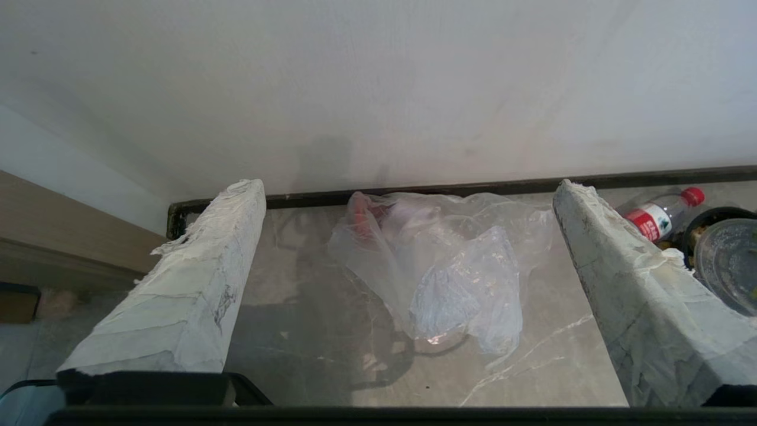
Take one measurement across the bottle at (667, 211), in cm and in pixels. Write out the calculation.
Physical size ≈ 5.6 cm
Edge pixels: (659, 196), (676, 226)
Apparent size = sqrt((676 - 659)^2 + (226 - 196)^2) = 34 px
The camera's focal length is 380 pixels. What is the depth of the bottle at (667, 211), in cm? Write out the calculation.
Depth = focal length * physical size / apparent size = 380 * 5.6 / 34 = 62.6 cm
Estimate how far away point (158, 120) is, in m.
0.47
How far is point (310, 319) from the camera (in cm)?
66.6
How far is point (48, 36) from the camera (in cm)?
34.0
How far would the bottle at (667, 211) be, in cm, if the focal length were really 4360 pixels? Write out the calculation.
Depth = focal length * physical size / apparent size = 4360 * 5.6 / 34 = 718.1 cm
